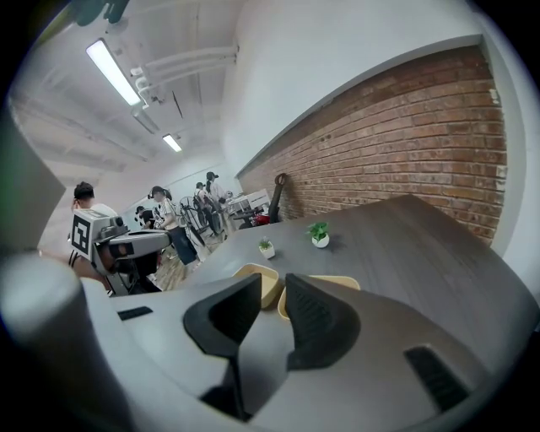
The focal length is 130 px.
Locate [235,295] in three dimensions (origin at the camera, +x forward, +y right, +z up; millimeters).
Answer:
(68, -24, -52)

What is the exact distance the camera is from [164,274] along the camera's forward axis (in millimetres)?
2140

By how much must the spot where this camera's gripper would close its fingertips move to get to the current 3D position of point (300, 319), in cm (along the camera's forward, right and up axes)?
(-2.7, 2.7, -3.0)

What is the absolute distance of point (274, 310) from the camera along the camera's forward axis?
0.28 metres

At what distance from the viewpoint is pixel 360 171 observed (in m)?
0.76

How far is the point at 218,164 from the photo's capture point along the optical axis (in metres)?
4.54

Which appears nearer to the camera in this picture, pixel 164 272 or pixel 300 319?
pixel 300 319

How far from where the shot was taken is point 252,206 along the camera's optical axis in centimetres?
215.6

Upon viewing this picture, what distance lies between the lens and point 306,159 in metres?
1.20

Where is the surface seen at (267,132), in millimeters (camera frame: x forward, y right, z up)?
(1345, -84, 938)

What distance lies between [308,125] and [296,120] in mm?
123

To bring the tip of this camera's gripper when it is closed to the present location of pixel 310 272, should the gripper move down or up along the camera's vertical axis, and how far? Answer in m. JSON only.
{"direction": "down", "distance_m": 0.135}

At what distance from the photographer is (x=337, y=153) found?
867 mm

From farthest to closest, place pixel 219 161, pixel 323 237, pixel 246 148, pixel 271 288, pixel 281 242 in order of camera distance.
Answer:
pixel 219 161 → pixel 246 148 → pixel 281 242 → pixel 323 237 → pixel 271 288

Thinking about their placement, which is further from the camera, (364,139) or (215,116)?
(215,116)

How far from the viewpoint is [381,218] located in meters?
0.45

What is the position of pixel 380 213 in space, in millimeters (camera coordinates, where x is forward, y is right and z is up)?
(487, 496, -6)

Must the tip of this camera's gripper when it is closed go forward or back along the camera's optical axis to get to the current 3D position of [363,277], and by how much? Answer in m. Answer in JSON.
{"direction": "forward", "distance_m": 0.166}

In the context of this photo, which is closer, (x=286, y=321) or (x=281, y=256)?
(x=286, y=321)

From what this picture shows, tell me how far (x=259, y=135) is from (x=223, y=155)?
3.69 meters

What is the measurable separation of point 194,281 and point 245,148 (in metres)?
2.35

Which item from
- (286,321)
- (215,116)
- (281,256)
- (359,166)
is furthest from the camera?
(215,116)

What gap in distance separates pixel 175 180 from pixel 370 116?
215.13 inches

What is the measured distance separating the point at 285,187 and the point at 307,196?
18.49 inches

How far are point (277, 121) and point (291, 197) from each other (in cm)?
100.1

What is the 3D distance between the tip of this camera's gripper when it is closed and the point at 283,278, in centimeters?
32.0

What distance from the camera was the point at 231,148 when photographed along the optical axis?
10.509 feet
